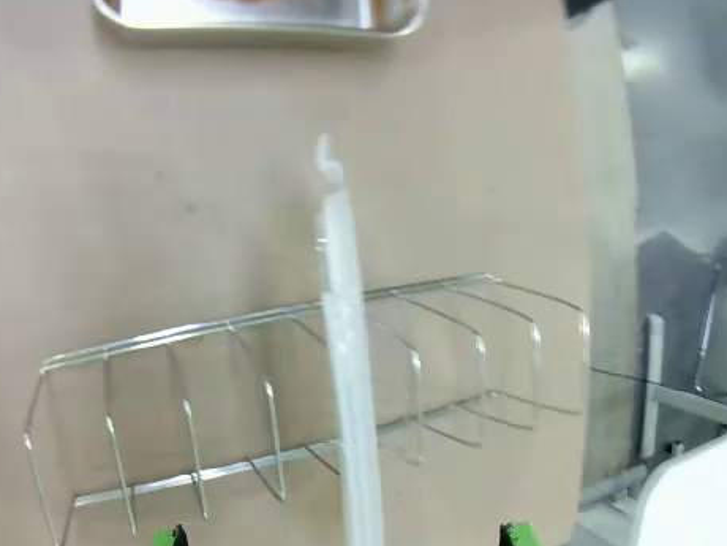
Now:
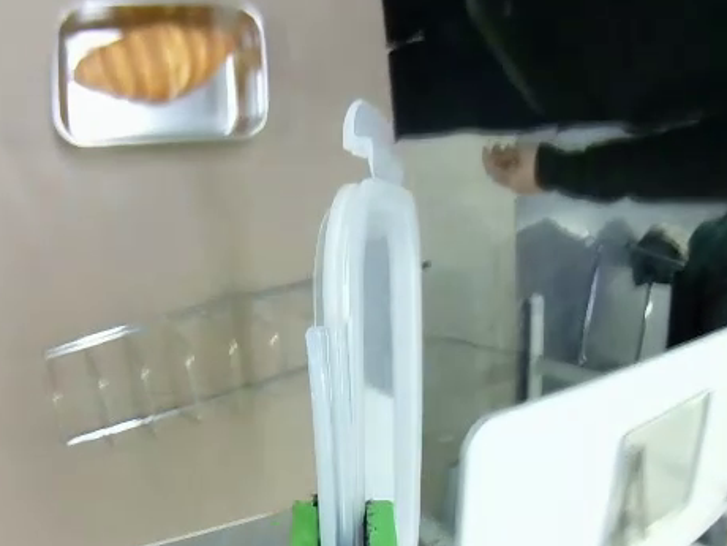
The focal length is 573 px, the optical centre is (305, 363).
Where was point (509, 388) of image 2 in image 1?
[627, 416]
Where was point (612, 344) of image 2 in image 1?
[726, 371]
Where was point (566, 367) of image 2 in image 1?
[683, 396]
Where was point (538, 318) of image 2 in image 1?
[657, 342]
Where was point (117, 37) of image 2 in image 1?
out of view
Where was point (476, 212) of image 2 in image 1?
[595, 220]
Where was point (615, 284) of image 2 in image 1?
out of view
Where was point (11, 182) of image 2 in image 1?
[25, 94]
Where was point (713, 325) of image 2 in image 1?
out of view
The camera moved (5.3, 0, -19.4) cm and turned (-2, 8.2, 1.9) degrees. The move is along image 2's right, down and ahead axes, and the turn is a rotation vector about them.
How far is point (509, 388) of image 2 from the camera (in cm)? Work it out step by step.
Same point in image 1: (627, 416)
Lens distortion: too large to triangulate
Depth by eye ≈ 198.5 cm
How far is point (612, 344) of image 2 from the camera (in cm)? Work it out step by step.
Same point in image 1: (726, 371)
Lens distortion: too large to triangulate
Depth by eye ≈ 222.9 cm
